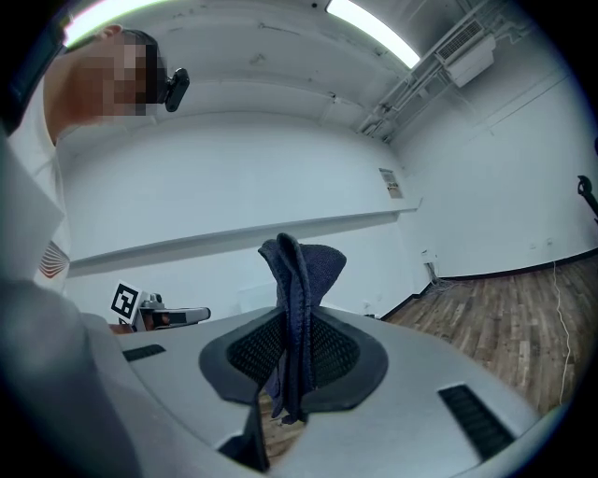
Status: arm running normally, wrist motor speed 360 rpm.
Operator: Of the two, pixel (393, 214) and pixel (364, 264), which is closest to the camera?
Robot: pixel (364, 264)
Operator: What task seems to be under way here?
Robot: Someone seems to be handling a piece of dark fabric with a gripper.
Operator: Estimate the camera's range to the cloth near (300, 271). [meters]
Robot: 0.09
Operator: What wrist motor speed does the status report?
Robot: 360 rpm
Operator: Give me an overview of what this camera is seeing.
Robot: A gripper holds a dark blue cloth in a large room with white walls and a wood-look floor. A person with a blurred face and a device strapped to their head is at the left, near another gripper-like device with a black and white square marker. Long bright lights and pipes run along the ceiling.
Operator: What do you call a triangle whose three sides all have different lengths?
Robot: It is called a scalene triangle.
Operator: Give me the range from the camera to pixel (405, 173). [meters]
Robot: 2.26
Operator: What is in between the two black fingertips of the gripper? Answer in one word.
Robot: Cloth
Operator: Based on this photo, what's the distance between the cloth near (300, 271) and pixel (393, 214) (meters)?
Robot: 2.56
